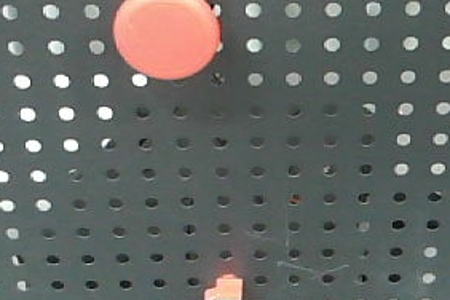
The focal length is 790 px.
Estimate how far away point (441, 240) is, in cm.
36.4
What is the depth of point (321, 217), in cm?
35.7
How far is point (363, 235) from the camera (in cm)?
36.1
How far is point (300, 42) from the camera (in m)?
0.317
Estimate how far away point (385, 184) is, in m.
0.348
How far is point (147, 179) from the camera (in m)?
0.344
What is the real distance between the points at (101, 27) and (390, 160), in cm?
13.5
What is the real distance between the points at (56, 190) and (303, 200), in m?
0.109
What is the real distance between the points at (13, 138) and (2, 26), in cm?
5.2
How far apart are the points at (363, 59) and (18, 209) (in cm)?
16.9
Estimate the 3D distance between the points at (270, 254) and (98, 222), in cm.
8.0
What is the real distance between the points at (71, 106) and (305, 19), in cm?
10.5
